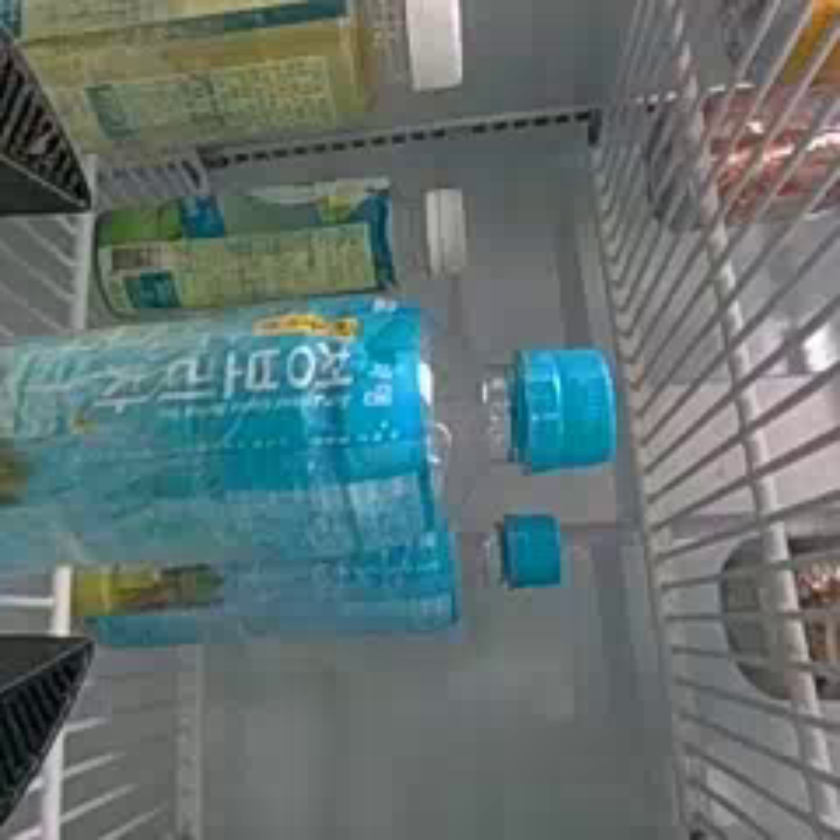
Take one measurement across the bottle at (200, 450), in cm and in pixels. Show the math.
Real span ≈ 6.1 cm
Opposite edges: (190, 324), (210, 564)
Apparent span = √((210 − 190)² + (564 − 324)²) = 241 px
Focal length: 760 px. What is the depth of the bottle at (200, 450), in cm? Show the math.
Distance = focal length × real span ÷ apparent span = 760 × 6.1 ÷ 241 = 19.2 cm
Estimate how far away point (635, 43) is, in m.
0.409
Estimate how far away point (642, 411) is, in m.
0.448
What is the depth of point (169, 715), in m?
0.446
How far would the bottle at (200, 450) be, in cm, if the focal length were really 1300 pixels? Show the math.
Distance = focal length × real span ÷ apparent span = 1300 × 6.1 ÷ 241 = 32.9 cm
